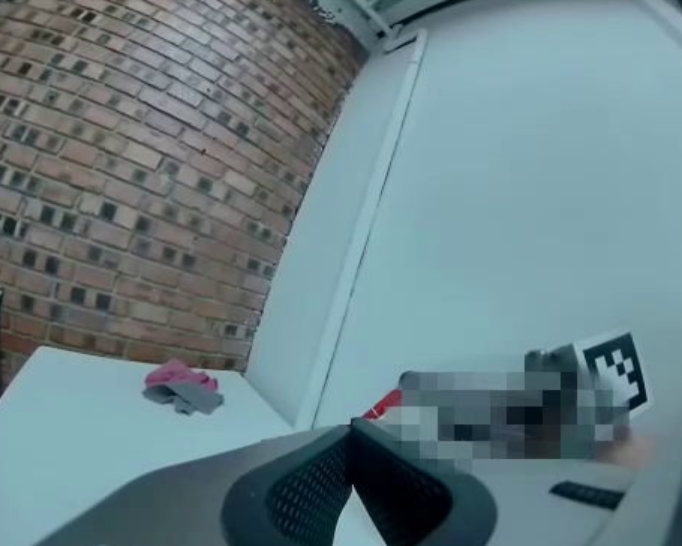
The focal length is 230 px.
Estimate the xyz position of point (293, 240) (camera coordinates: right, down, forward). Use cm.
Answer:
(-17.4, -12.0, 82.9)

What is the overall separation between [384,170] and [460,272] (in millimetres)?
368

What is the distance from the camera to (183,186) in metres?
0.61

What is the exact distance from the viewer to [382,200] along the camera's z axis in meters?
0.59

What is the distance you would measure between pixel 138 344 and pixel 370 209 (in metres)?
0.77

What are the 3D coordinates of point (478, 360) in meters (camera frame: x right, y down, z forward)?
(0.227, 0.136, 0.314)

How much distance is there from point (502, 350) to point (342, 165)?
741 millimetres

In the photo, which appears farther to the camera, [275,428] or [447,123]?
[447,123]

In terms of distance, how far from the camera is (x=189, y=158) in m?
0.61

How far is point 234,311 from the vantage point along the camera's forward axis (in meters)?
0.74

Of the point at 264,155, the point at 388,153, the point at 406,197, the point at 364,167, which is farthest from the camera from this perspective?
the point at 264,155

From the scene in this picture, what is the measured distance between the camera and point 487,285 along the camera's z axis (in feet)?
1.15

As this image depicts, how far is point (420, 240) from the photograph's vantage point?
0.47 metres

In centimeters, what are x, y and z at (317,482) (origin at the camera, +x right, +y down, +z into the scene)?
(-1.0, 7.6, 6.1)

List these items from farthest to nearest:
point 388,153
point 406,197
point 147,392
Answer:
point 388,153 > point 406,197 > point 147,392

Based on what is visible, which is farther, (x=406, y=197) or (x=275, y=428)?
(x=406, y=197)

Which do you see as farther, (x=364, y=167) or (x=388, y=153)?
(x=364, y=167)

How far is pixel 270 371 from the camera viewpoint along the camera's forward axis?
655 mm

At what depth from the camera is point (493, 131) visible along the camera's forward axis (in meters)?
0.45

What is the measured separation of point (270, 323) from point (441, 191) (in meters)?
0.64

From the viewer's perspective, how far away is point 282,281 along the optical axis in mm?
780

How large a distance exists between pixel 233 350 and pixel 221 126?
763 millimetres

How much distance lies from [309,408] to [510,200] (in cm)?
61.6
